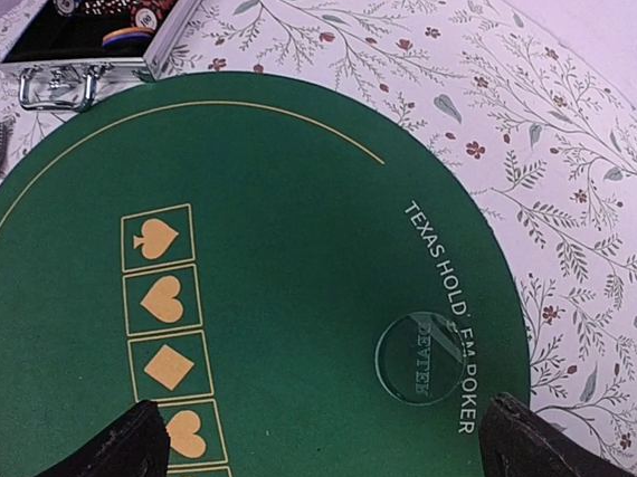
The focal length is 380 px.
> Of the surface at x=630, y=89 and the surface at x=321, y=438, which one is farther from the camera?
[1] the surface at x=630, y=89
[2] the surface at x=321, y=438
[1] the surface at x=630, y=89
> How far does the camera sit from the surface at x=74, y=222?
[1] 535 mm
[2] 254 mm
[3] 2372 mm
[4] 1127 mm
[2] 254 mm
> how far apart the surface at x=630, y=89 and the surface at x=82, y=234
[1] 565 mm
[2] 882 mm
[1] 565 mm
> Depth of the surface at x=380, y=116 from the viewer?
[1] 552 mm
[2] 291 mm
[2] 291 mm
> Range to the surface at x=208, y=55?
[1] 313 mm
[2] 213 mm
[1] 313 mm
